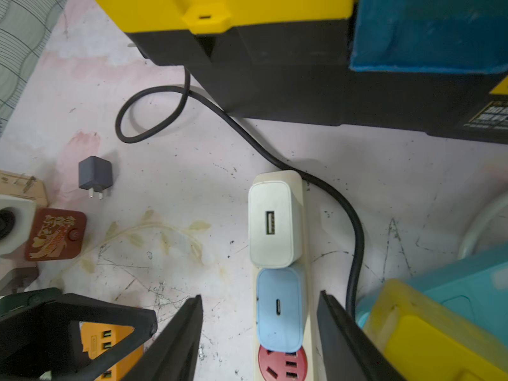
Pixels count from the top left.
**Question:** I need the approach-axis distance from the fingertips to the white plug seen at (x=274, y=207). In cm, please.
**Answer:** 4.3 centimetres.

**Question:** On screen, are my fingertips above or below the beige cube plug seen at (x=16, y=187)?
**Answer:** Below.

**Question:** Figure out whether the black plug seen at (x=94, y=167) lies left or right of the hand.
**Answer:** Left.

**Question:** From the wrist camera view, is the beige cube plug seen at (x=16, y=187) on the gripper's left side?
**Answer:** Yes.

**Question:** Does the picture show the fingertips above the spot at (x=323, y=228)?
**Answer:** No.

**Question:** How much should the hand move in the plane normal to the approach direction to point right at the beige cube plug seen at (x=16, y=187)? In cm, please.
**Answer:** 33.9 centimetres left / 4.6 centimetres down.

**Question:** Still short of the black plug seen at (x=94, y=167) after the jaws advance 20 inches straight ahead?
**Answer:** No.

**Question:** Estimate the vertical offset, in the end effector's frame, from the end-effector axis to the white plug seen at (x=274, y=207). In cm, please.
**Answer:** 2.3 centimetres up.

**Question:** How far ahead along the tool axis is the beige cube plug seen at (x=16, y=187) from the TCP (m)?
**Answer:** 0.200 metres.

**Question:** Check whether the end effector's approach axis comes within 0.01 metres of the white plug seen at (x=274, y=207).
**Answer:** No.

